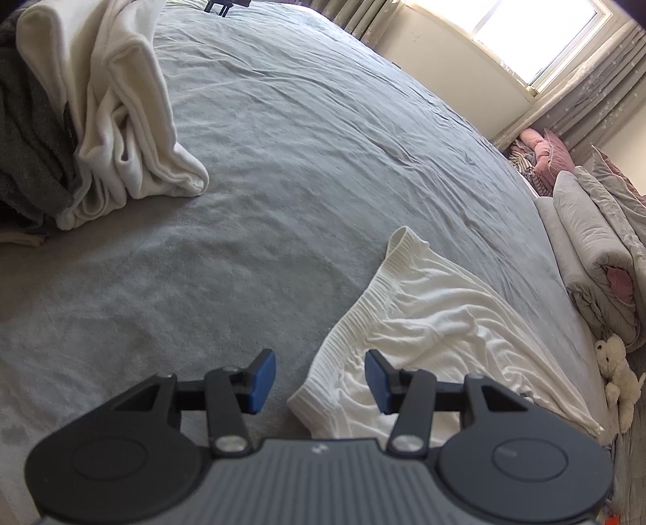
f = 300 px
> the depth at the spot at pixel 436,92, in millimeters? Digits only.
1934
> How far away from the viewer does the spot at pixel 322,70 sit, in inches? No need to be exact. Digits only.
22
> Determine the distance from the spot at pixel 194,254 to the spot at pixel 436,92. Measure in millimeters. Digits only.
2532
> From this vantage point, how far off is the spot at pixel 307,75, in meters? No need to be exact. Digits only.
0.48
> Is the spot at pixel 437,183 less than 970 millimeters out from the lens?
Yes
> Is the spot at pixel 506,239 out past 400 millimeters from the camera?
Yes
